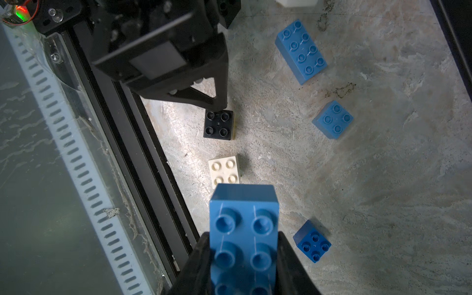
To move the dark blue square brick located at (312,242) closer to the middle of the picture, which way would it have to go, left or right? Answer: Left
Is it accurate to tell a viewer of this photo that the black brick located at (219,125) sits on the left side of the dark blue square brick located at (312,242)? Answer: Yes
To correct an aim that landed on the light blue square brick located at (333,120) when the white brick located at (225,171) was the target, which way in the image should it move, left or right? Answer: Left
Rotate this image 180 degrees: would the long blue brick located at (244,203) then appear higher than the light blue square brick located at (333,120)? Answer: Yes
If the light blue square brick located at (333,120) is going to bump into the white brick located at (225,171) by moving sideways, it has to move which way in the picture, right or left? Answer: Left
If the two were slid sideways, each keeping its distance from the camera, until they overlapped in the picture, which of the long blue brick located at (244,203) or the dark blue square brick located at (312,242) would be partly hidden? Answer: The dark blue square brick
